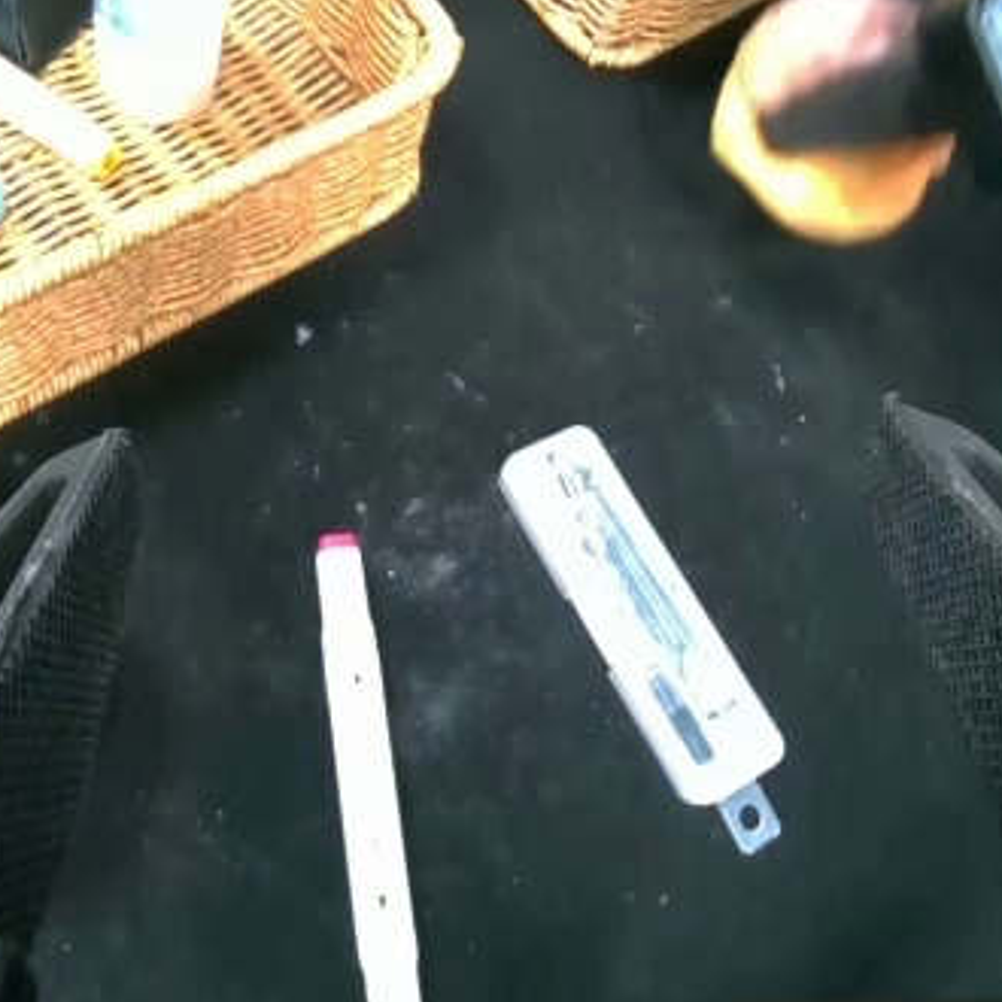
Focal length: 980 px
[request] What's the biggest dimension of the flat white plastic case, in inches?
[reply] 5.7 in
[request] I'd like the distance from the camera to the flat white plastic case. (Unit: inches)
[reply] 12.3 in
